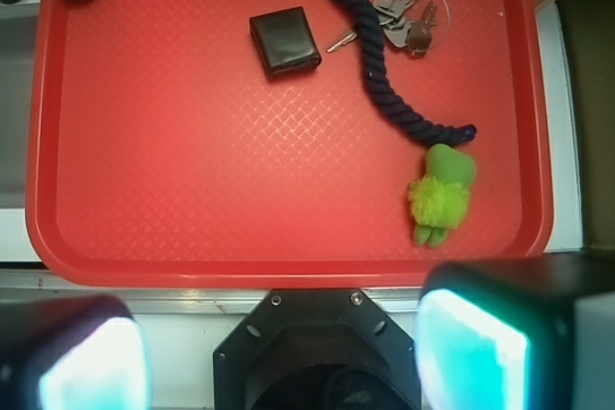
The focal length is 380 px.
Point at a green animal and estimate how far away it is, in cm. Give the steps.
Position in the image: (437, 197)
Edge pixels: (409, 189), (468, 204)
Size in pixels = √((468 − 409)² + (204 − 189)²) = 61 px
Actual size ≈ 4.4 cm
Depth = focal length × actual size ÷ size in pixels = 380 × 4.4 ÷ 61 = 27.4 cm
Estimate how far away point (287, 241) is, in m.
0.29
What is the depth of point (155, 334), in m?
0.28
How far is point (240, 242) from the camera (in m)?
0.29
